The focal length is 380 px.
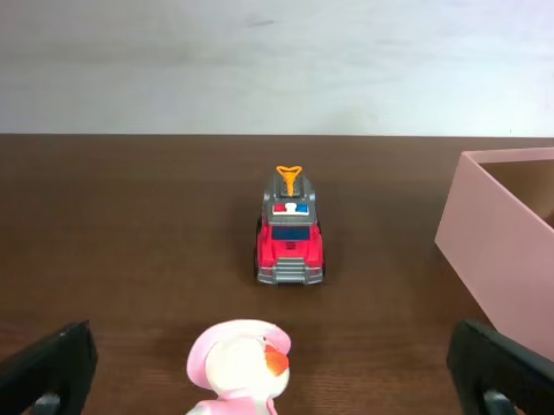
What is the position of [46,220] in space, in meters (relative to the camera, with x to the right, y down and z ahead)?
(-0.265, 0.015, 0.428)

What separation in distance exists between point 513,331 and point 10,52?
2.420 feet

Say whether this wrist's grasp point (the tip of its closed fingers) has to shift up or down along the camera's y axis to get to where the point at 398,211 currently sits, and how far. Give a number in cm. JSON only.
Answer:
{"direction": "up", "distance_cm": 2.9}

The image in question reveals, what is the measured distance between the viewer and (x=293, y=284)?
1.126 feet

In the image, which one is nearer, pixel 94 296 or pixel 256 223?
pixel 94 296

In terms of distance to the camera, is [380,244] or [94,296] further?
[380,244]

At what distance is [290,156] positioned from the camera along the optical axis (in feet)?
1.839

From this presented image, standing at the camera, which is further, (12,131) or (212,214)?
(12,131)

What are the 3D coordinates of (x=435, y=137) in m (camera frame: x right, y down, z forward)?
(0.262, -0.115, 0.618)

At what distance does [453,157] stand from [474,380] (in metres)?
0.533

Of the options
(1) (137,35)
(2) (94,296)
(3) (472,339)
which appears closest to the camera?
(3) (472,339)

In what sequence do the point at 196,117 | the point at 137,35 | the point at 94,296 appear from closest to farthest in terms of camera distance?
the point at 94,296 < the point at 137,35 < the point at 196,117

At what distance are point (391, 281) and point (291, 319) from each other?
10.3cm

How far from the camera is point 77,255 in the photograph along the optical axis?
37.8 centimetres

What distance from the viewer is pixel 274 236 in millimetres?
324

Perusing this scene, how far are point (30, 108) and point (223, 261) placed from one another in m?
0.487

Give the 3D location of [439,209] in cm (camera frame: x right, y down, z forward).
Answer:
(19.3, 0.2, 44.5)

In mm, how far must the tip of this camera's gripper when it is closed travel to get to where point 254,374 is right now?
151

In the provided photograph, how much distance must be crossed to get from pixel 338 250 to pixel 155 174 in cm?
28.2

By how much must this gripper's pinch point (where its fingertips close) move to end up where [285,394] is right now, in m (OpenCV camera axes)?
(0.007, 0.096, 0.163)

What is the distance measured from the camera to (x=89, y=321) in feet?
1.018

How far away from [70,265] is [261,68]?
0.385 m

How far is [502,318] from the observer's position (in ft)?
0.971

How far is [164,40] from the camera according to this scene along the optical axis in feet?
1.820

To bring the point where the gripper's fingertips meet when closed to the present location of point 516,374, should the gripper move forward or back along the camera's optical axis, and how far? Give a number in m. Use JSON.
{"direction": "back", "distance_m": 0.025}

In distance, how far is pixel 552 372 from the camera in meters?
0.065

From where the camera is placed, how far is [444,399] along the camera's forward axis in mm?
255
